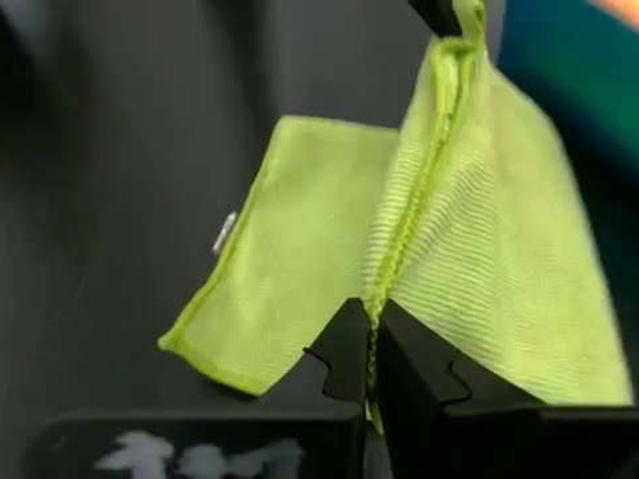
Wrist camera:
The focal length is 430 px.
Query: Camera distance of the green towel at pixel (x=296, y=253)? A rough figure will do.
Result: 20 cm.
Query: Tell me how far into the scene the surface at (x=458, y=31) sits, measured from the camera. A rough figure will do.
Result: 16 cm.
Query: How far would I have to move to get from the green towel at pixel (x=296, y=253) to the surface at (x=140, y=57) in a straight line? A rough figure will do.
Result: 21 cm.
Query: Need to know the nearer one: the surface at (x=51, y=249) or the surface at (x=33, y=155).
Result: The surface at (x=51, y=249).
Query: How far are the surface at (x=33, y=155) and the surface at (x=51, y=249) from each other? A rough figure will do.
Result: 8 cm.
